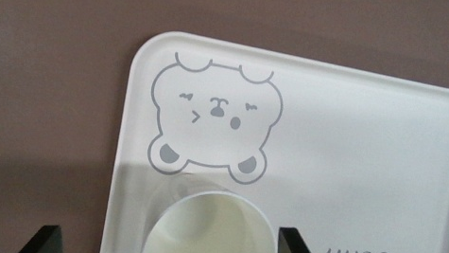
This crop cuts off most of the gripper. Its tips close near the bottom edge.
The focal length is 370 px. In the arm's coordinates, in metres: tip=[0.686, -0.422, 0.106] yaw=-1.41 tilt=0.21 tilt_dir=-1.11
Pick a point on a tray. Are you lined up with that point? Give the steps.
Tray: pixel (356, 158)
Spot straight below the gripper: (158, 213)
Error right in the image ≈ 0.170 m
Error up in the image ≈ 0.014 m
Image right, in the arm's axes = (cos(yaw), sin(yaw)) = (cos(-1.41), sin(-1.41)) = (0.160, -0.987)
Image up, in the arm's axes = (-sin(yaw), cos(yaw)) = (0.987, 0.160)
Move = error right * image right + error up * image up = 0.170 * (0.160, -0.987) + 0.014 * (0.987, 0.160) = (0.041, -0.166) m
Goal = tip + move = (0.686, -0.422) + (0.041, -0.166) = (0.727, -0.588) m
Distance to move = sqrt(0.041^2 + (-0.166)^2) = 0.171 m
Lined up (within 0.02 m)? 0.171 >= 0.02, so no
